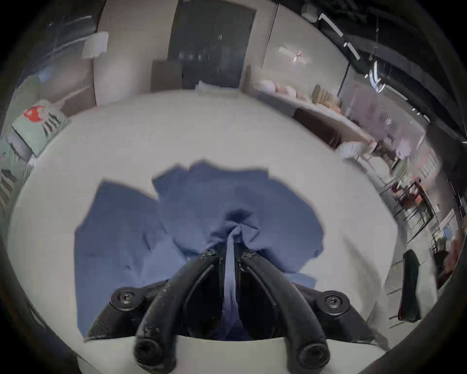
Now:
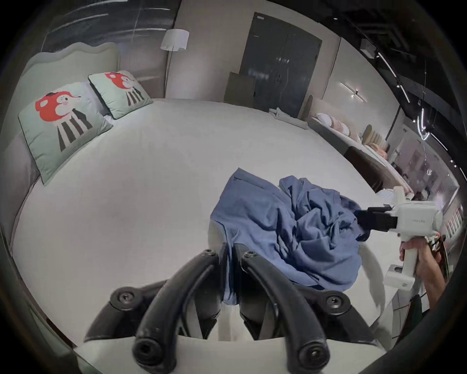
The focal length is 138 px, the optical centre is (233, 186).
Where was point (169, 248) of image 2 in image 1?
out of view
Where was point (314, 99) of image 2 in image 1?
[253, 68]
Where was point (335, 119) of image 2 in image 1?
[278, 83]
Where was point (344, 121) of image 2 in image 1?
[289, 84]
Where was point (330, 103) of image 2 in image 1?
[271, 69]
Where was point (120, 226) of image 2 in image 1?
out of view
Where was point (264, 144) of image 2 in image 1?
[160, 130]
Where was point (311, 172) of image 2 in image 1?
[224, 146]
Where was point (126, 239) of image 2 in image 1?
out of view
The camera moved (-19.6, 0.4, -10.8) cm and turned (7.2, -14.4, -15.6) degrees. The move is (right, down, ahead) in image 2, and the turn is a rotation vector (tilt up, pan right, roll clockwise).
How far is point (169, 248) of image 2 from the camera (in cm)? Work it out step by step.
In image 1: out of view, so can't triangulate
Estimated depth ≈ 18.3 cm
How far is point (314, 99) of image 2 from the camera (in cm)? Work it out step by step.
In image 1: (253, 68)
Lens distortion: too large to triangulate
Estimated depth ≈ 217.1 cm
